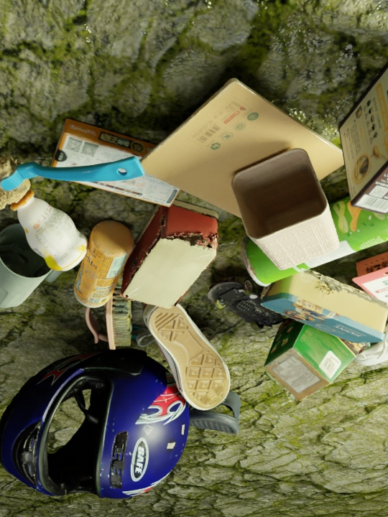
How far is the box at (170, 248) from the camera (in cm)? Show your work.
Endpoints: (196, 206), (147, 304)
Real size ≈ 14.7 cm
Size in pixels = √((196 − 147)² + (304 − 206)²) = 110 px
Focal length ≈ 660 px
Distance from the camera = focal length × real size ÷ size in pixels = 660 × 14.7 ÷ 110 = 88.2 cm
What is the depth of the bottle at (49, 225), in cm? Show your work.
Endpoints: (22, 198), (77, 264)
Real size ≈ 11.0 cm
Size in pixels = √((77 − 22)² + (264 − 198)²) = 86 px
Distance from the camera = focal length × real size ÷ size in pixels = 660 × 11.0 ÷ 86 = 84.4 cm
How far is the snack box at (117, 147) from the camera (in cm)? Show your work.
Endpoints: (54, 154), (178, 191)
Real size ≈ 15.1 cm
Size in pixels = √((178 − 54)² + (191 − 154)²) = 129 px
Distance from the camera = focal length × real size ÷ size in pixels = 660 × 15.1 ÷ 129 = 77.3 cm
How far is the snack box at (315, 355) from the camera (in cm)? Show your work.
Endpoints: (274, 336), (351, 361)
Real size ≈ 12.4 cm
Size in pixels = √((351 − 274)² + (361 − 336)²) = 81 px
Distance from the camera = focal length × real size ÷ size in pixels = 660 × 12.4 ÷ 81 = 101.0 cm
